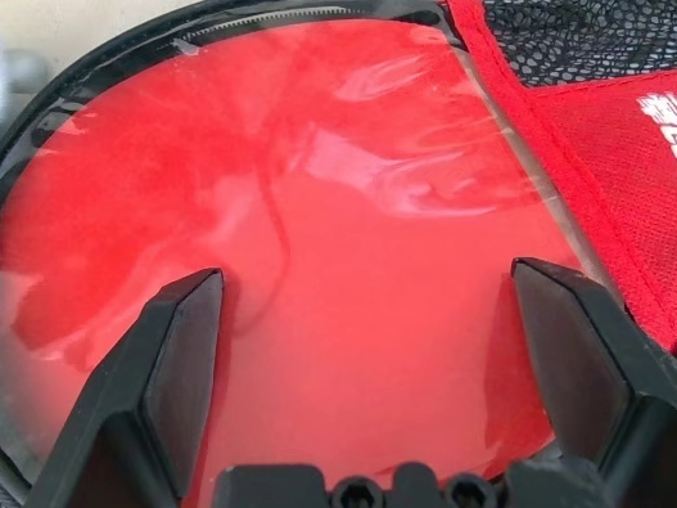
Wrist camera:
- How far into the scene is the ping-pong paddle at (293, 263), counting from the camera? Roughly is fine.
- Around 14 centimeters.
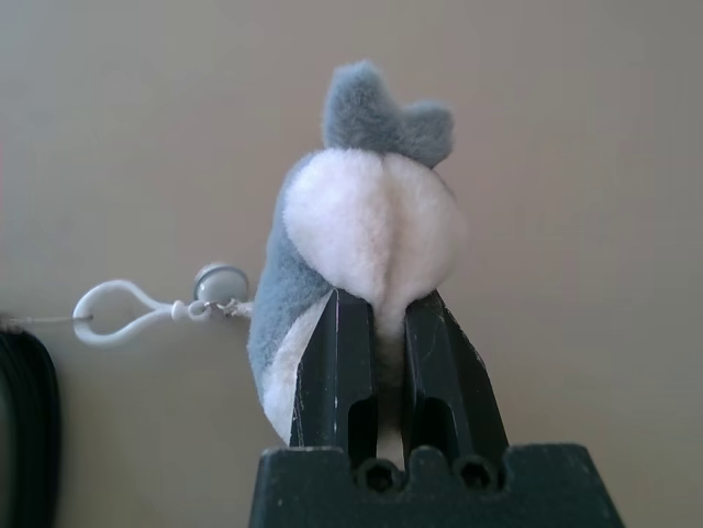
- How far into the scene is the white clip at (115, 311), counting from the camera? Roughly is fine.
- Around 18 centimeters.
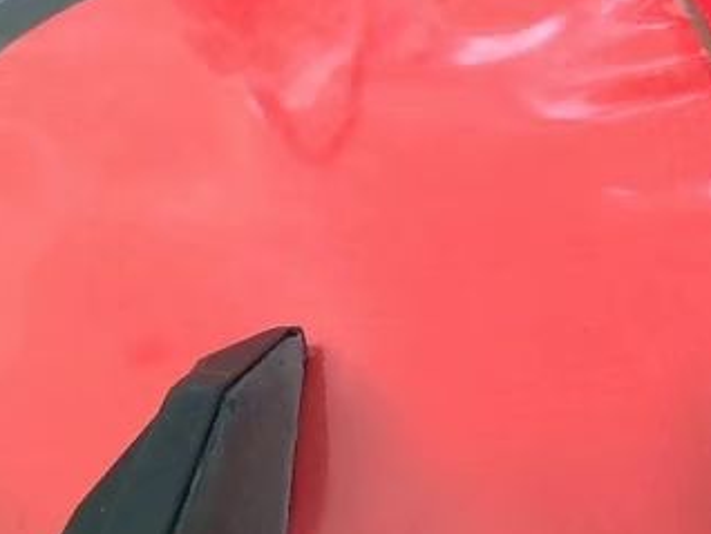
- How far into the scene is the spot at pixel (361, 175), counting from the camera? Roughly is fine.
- Around 15 centimeters.
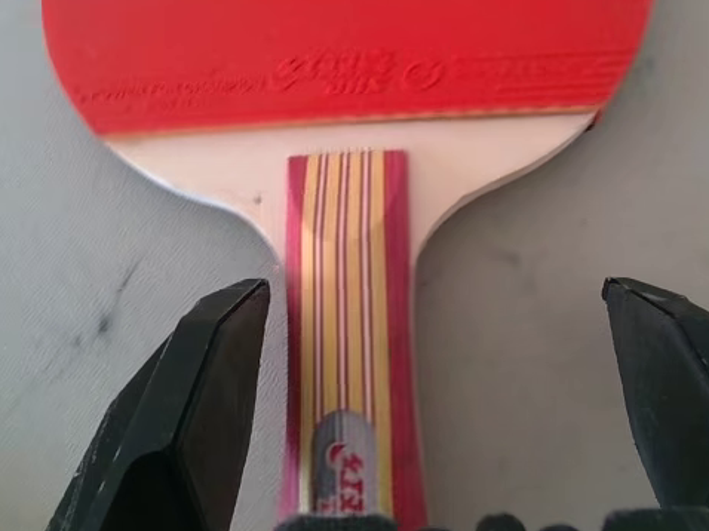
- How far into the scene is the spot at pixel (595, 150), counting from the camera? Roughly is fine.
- Around 13 centimeters.
